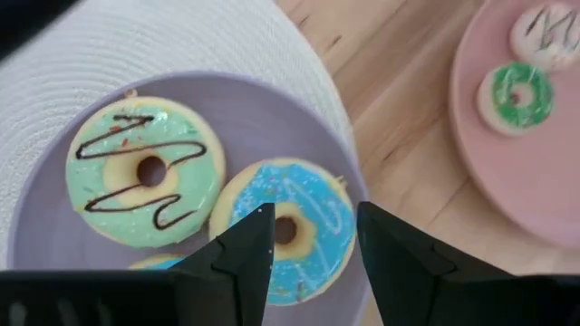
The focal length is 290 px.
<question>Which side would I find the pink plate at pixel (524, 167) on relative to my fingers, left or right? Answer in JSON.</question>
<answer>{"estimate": "right"}</answer>
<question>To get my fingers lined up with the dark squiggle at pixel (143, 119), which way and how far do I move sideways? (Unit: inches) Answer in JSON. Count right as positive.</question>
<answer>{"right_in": -3}</answer>
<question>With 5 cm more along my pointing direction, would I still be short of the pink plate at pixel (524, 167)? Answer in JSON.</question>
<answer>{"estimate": true}</answer>
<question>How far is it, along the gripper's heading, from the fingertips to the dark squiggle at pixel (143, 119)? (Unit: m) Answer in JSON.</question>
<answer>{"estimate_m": 0.06}</answer>
